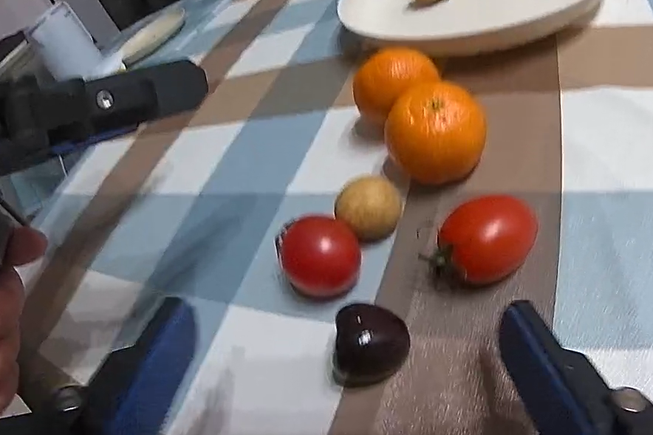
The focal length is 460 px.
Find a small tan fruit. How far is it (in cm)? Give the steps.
Position in the image: (368, 206)
Opposite edges: (346, 183), (394, 230)
Apparent size = sqrt((394 - 346)^2 + (230 - 183)^2) = 67 px
True size ≈ 2.7 cm
Distance from the camera = focal length * true size / apparent size = 460 * 2.7 / 67 = 18.5 cm
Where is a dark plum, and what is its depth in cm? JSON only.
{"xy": [370, 343], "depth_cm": 13.6}
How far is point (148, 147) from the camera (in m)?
0.35
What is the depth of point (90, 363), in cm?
20.5
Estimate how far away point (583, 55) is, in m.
0.22
